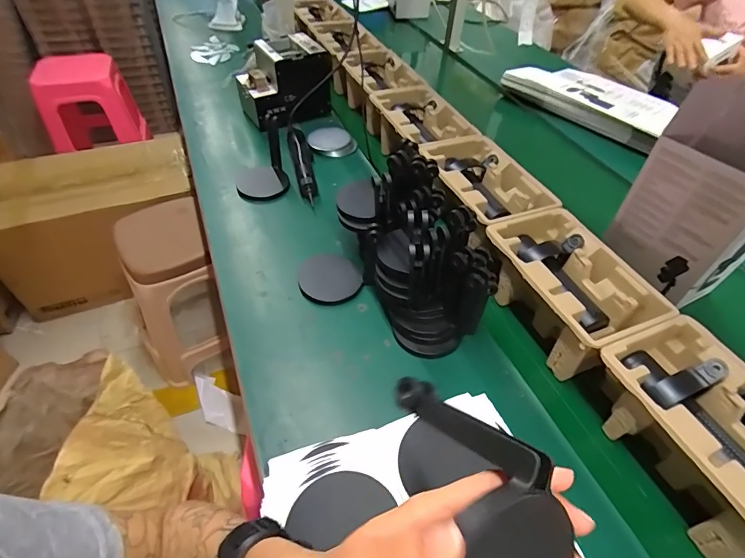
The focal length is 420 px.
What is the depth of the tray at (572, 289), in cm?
60.0
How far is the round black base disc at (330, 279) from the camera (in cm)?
66.7
